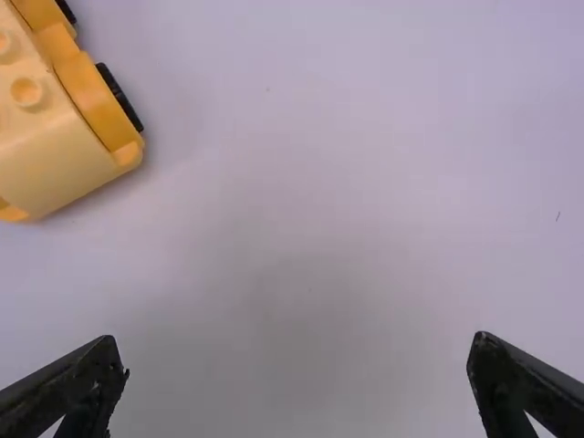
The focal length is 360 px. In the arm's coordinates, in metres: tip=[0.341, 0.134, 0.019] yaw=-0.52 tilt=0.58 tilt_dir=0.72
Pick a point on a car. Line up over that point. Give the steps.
Car: pixel (64, 119)
Going straight down, the gripper lands at: (267, 318)
Gap right in the picture ≈ -0.067 m
Gap up in the picture ≈ 0.067 m
Picture right, in the arm's axes = (cos(yaw), sin(yaw)) = (cos(-0.52), sin(-0.52)) = (0.868, -0.497)
Picture up, in the arm's axes = (-sin(yaw), cos(yaw)) = (0.497, 0.868)
Move = gap right × picture right + gap up × picture up = -0.067 × (0.868, -0.497) + 0.067 × (0.497, 0.868) = (-0.025, 0.091) m
Goal = tip + move = (0.341, 0.134) + (-0.025, 0.091) = (0.316, 0.225) m
Distance to move = √((-0.025)² + 0.091²) = 0.094 m
Already lined up (within 0.02 m)? 0.094 ≥ 0.02, so no
